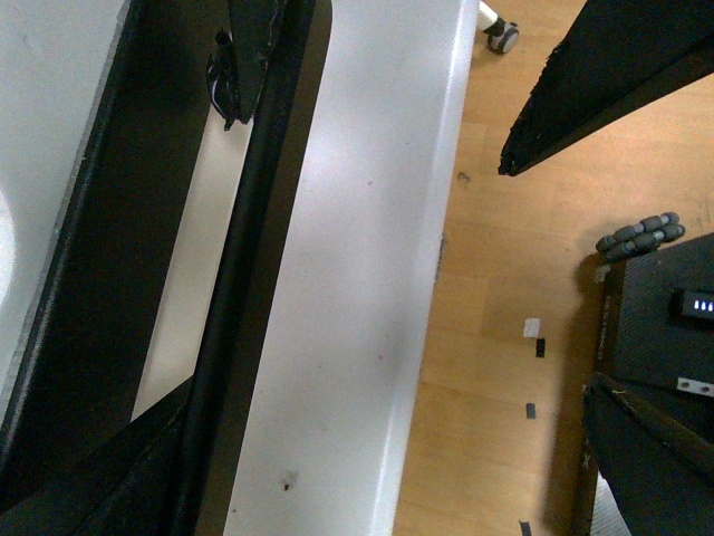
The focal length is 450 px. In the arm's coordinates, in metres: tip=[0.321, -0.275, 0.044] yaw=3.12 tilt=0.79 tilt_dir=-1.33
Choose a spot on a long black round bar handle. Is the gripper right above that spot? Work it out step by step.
Long black round bar handle: pixel (223, 335)
Spot straight below the gripper: (461, 379)
Gap right in the picture ≈ -0.025 m
Gap up in the picture ≈ 0.004 m
Picture right, in the arm's axes = (cos(yaw), sin(yaw)) = (cos(3.12), sin(3.12)) = (-1.000, 0.022)
Picture up, in the arm's axes = (-sin(yaw), cos(yaw)) = (-0.022, -1.000)
Move = gap right × picture right + gap up × picture up = -0.025 × (-1.000, 0.022) + 0.004 × (-0.022, -1.000) = (0.025, -0.005) m
Target = tip + move = (0.321, -0.275) + (0.025, -0.005) = (0.346, -0.280) m
Distance to move = √(0.025² + (-0.005)²) = 0.025 m
Lined up (within 0.02 m)? 0.025 ≥ 0.02, so no
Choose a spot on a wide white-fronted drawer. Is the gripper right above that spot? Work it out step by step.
Wide white-fronted drawer: pixel (346, 290)
Spot straight below the gripper: (461, 379)
Gap right in the picture ≈ -0.048 m
Gap up in the picture ≈ 0.045 m
Picture right, in the arm's axes = (cos(yaw), sin(yaw)) = (cos(3.12), sin(3.12)) = (-1.000, 0.022)
Picture up, in the arm's axes = (-sin(yaw), cos(yaw)) = (-0.022, -1.000)
Move = gap right × picture right + gap up × picture up = -0.048 × (-1.000, 0.022) + 0.045 × (-0.022, -1.000) = (0.047, -0.046) m
Target = tip + move = (0.321, -0.275) + (0.047, -0.046) = (0.368, -0.321) m
Distance to move = √(0.047² + (-0.046)²) = 0.066 m
Lined up (within 0.02 m)? 0.066 ≥ 0.02, so no
